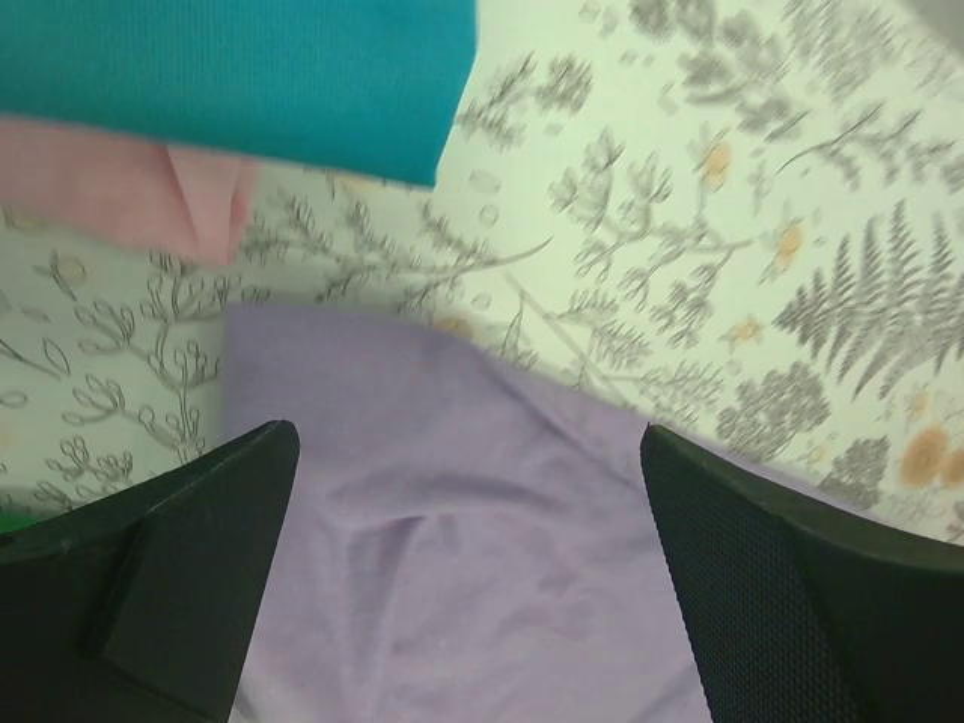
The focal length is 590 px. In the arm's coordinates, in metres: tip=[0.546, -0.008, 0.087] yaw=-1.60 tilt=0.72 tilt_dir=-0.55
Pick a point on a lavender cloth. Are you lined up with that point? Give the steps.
Lavender cloth: pixel (470, 573)
Spot straight below the gripper: (390, 370)
Offset right in the picture ≈ 0.032 m
Offset up in the picture ≈ -0.093 m
Picture right, in the arm's axes = (cos(yaw), sin(yaw)) = (cos(-1.60), sin(-1.60)) = (-0.029, -1.000)
Picture up, in the arm's axes = (-sin(yaw), cos(yaw)) = (1.000, -0.029)
Move = offset right × picture right + offset up × picture up = 0.032 × (-0.029, -1.000) + (-0.093) × (1.000, -0.029) = (-0.094, -0.029) m
New position = tip + move = (0.546, -0.008) + (-0.094, -0.029) = (0.452, -0.037) m
Distance to move = √((-0.094)² + (-0.029)²) = 0.098 m
Lined up (within 0.02 m)? 0.098 ≥ 0.02, so no
